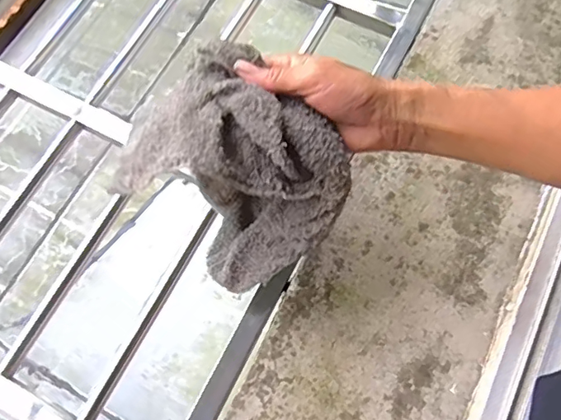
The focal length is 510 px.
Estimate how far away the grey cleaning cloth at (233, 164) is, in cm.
39.4
